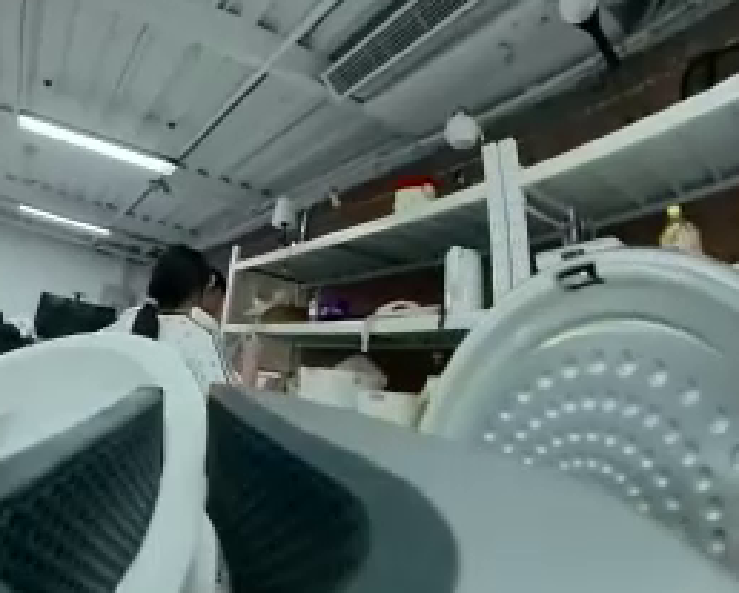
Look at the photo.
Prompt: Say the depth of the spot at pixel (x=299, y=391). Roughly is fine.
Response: 2.1m

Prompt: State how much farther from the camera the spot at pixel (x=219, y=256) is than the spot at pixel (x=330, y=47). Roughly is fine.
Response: 2.4m

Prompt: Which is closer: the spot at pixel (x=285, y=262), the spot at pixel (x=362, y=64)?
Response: the spot at pixel (x=362, y=64)

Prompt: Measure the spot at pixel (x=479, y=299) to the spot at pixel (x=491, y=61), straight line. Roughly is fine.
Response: 1.0m

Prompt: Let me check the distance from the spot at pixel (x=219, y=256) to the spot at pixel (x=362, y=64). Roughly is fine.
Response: 3.1m

